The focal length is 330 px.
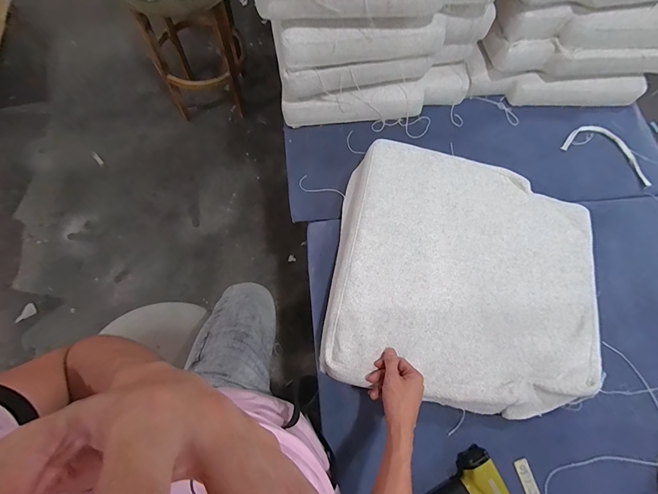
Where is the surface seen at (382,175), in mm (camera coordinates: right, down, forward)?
(116, -154, 721)

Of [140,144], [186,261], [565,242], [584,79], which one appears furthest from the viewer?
[140,144]

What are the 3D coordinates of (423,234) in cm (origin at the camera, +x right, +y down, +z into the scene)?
(19.4, -2.6, 68.4)

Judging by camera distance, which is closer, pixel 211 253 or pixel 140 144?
pixel 211 253

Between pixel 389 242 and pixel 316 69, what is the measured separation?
40.8 centimetres

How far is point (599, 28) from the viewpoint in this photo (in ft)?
2.49

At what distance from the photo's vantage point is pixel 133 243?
4.854 feet

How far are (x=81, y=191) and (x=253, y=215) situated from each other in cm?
80.3

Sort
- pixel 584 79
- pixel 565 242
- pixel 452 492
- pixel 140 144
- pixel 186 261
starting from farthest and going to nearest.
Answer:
pixel 140 144
pixel 186 261
pixel 584 79
pixel 565 242
pixel 452 492

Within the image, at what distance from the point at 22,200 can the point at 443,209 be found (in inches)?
72.85

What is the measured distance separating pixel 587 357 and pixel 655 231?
46.2 cm

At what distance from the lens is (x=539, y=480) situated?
628 mm

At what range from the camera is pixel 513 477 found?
0.62m

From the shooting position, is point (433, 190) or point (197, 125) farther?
point (197, 125)

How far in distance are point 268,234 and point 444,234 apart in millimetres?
998

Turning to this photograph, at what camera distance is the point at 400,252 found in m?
0.67

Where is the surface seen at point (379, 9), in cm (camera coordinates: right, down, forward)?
(9.6, -44.9, 63.3)

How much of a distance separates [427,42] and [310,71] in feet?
0.86

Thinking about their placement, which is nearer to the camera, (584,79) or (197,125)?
(584,79)

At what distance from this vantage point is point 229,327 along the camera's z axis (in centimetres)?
66.8

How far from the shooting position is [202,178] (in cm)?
162.9

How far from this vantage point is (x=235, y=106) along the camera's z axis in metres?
1.77

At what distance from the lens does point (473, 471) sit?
0.59m
